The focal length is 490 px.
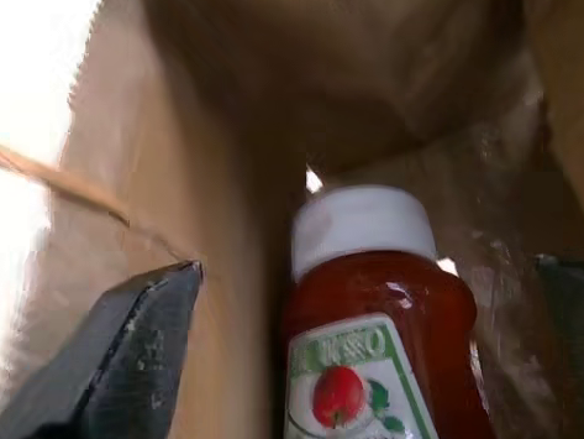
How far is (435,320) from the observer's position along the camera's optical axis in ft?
0.35

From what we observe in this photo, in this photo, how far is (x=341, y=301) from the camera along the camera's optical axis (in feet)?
0.36

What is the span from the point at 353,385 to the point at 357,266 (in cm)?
2.7

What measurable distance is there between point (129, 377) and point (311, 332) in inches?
2.06

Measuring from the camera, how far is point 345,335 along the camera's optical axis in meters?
0.11

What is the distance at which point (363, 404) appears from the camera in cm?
9.9

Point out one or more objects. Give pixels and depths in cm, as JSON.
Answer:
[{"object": "red ketchup bottle", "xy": [369, 344], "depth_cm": 10.4}]

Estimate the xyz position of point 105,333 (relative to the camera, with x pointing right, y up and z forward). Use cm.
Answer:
(-2.5, -1.6, 6.8)

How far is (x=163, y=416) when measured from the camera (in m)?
0.08

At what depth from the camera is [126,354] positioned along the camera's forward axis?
0.07m

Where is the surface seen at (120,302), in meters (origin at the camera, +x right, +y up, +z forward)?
(-0.026, -0.012, 0.074)

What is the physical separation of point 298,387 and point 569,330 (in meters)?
0.06

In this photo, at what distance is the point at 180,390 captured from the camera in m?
0.10

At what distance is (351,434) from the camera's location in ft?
0.32
